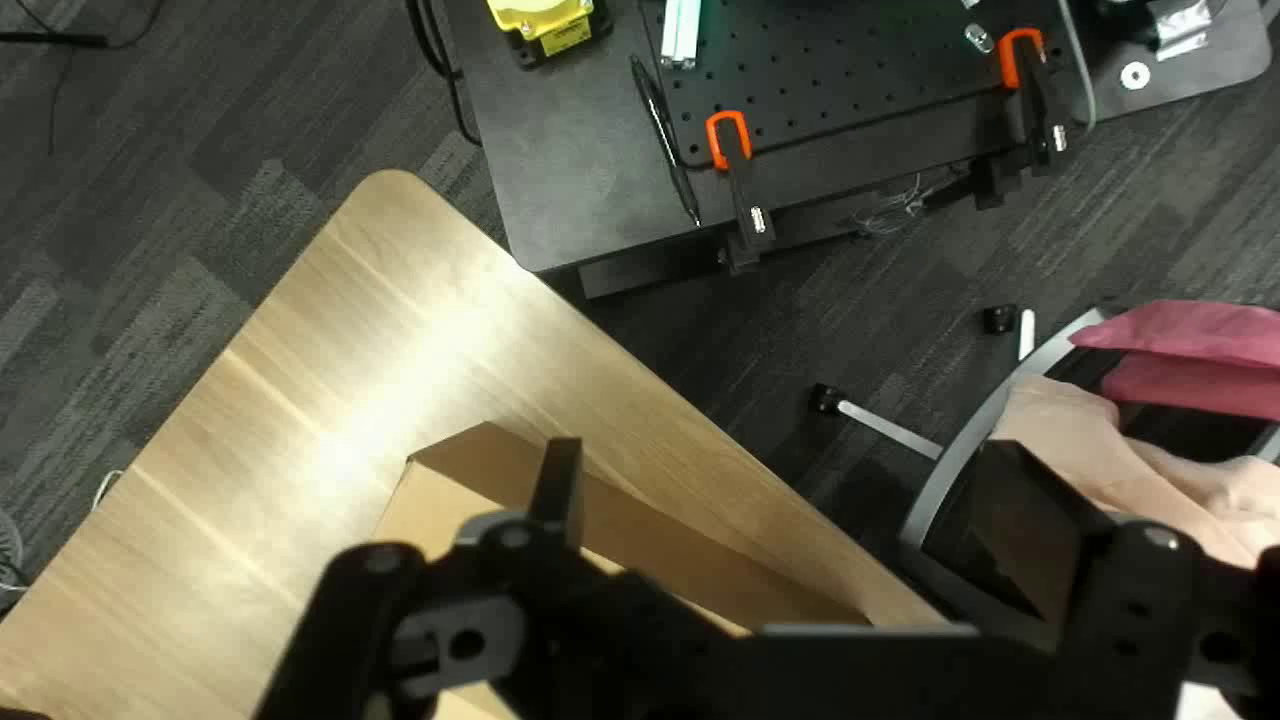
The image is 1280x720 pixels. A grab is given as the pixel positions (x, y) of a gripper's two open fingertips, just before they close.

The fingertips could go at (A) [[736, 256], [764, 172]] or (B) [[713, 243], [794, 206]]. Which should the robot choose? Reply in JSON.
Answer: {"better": "B", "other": "slips"}

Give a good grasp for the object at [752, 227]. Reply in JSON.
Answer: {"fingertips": [[704, 194], [779, 169]]}

